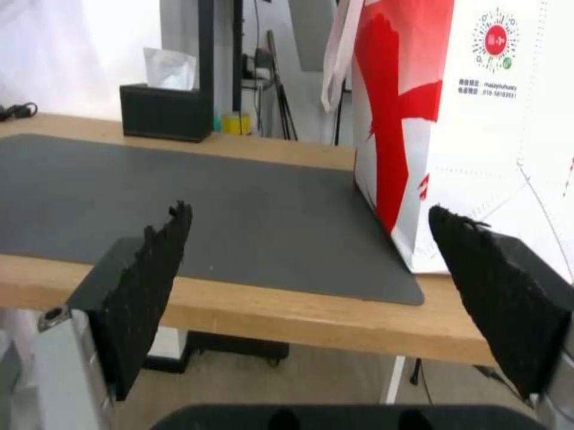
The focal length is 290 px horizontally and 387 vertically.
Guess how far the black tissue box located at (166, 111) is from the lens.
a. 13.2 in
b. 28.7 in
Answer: b.
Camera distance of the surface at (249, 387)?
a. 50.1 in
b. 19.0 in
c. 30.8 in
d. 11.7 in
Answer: a.
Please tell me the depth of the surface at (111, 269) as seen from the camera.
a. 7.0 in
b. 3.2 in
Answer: b.
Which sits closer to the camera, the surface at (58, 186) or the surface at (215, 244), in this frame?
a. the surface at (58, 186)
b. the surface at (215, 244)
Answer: b.
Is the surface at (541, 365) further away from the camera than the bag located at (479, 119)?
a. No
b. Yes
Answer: a.
